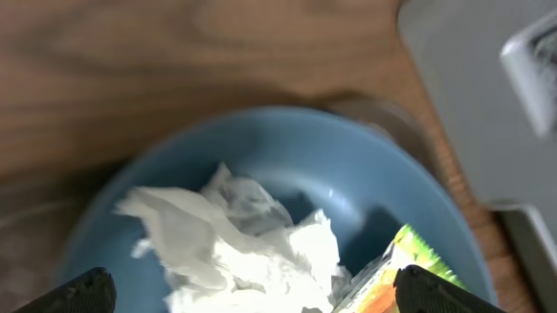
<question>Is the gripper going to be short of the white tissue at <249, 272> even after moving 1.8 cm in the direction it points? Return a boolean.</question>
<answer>true</answer>
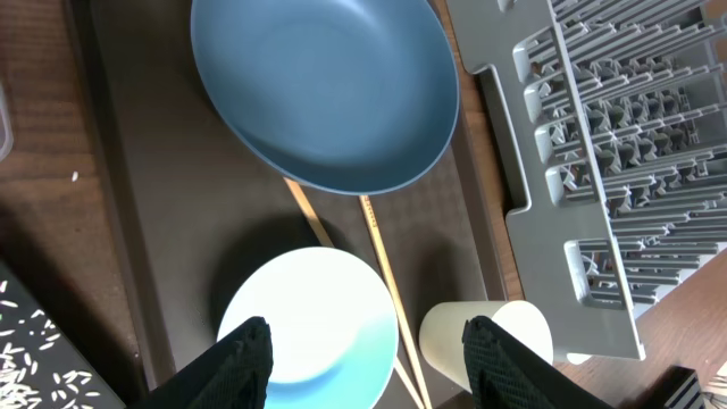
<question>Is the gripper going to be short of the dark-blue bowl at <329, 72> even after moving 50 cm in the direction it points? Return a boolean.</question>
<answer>false</answer>
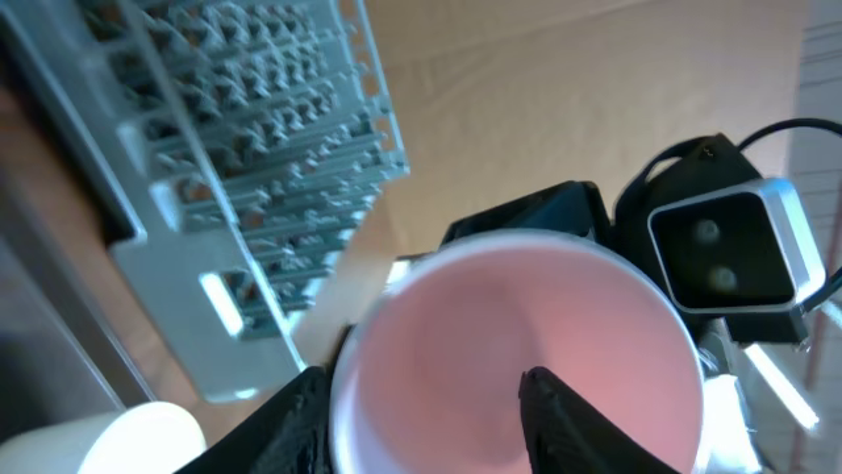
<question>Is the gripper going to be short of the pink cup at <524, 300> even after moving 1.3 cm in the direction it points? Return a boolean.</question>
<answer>true</answer>
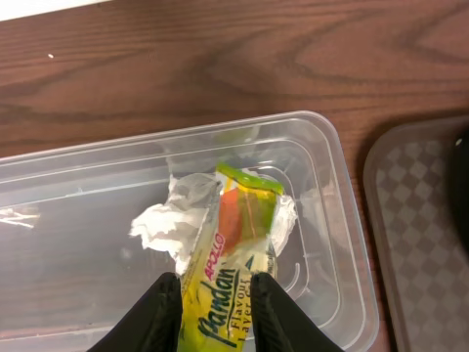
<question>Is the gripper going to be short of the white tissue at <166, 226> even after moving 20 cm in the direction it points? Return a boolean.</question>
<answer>false</answer>
